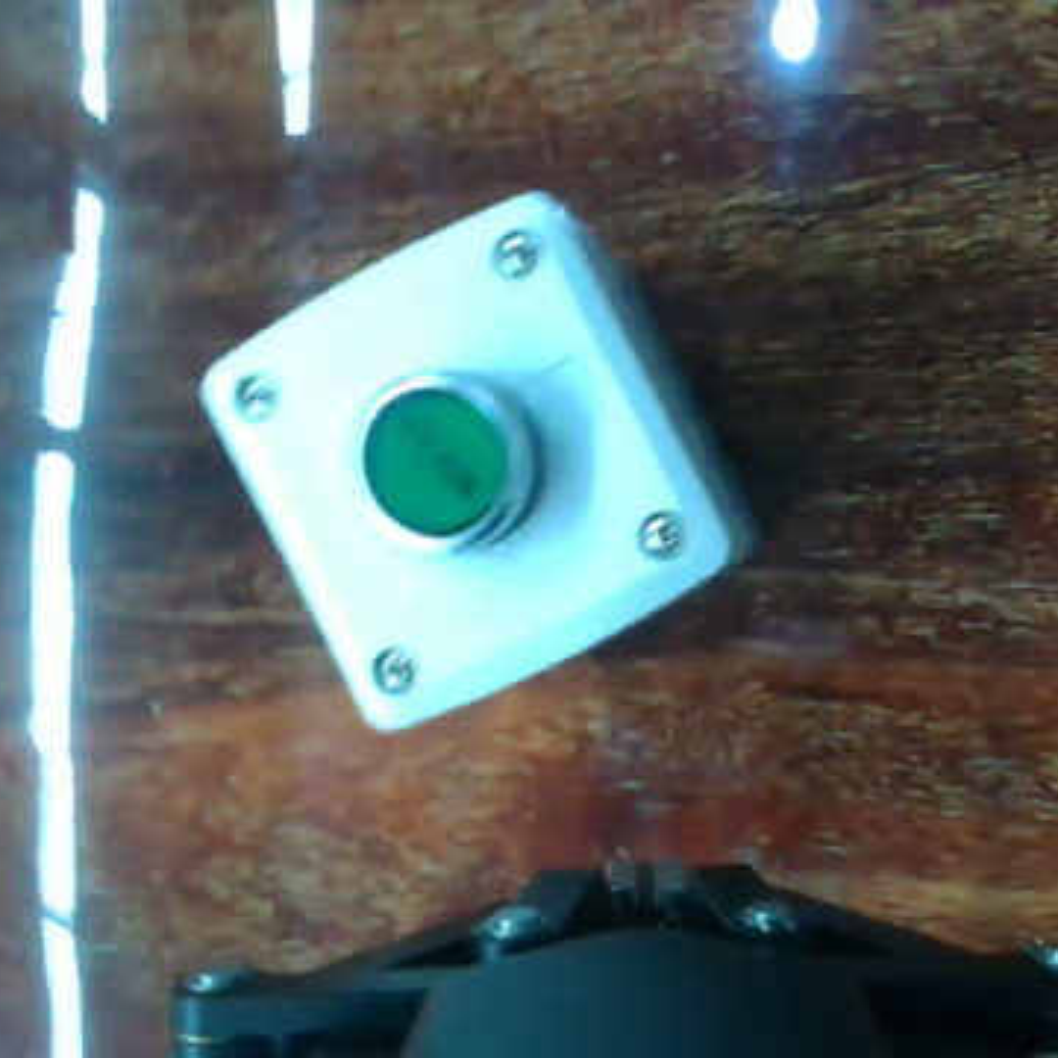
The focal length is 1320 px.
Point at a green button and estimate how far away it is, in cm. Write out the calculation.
Pixel: (433, 439)
Opposite edges: (382, 411), (483, 513)
Size in pixels = √((483 − 382)² + (513 − 411)²) = 144 px
Physical size ≈ 2.3 cm
Distance = focal length × physical size ÷ size in pixels = 1320 × 2.3 ÷ 144 = 21.1 cm
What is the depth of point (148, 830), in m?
0.308
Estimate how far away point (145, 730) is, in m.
0.308
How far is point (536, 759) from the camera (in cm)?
29.5
